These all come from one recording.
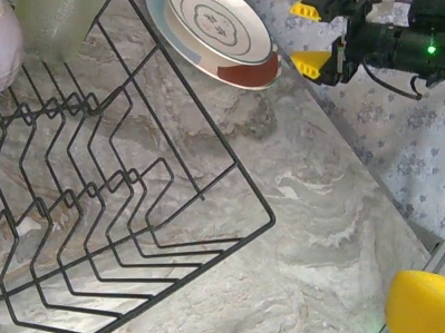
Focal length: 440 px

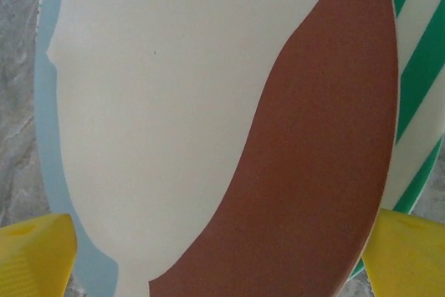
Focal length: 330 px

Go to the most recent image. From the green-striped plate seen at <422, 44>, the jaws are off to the left as seen in the photo.
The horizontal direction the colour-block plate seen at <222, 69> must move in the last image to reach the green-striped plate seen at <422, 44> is right.
